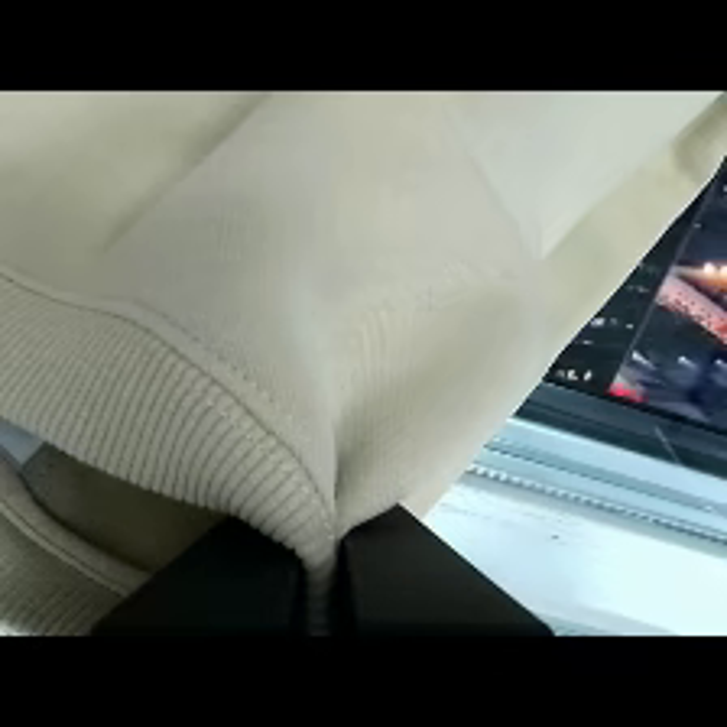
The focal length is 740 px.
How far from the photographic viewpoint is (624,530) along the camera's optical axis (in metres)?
0.431

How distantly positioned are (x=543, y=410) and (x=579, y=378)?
0.027 meters

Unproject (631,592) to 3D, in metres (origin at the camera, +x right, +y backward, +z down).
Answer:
(0.191, -0.449, 0.116)

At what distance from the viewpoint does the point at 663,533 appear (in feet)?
1.412

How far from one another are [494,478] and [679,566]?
126 millimetres

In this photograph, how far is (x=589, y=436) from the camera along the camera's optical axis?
0.405 metres

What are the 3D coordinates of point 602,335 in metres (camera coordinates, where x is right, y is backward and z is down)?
(0.142, -0.369, -0.032)

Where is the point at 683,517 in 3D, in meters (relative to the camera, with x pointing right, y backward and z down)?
(0.211, -0.426, 0.067)

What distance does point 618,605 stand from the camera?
17.86 inches

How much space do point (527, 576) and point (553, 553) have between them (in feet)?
0.071

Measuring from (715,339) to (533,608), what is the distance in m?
0.193

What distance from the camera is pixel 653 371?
1.245 feet

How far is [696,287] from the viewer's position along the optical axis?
14.00 inches

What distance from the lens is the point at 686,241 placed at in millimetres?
344

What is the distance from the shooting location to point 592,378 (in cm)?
38.3

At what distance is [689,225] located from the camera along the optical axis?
1.113 ft

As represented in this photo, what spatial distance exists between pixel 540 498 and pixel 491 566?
5.4cm

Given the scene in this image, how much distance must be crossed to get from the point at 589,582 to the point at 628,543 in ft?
0.112
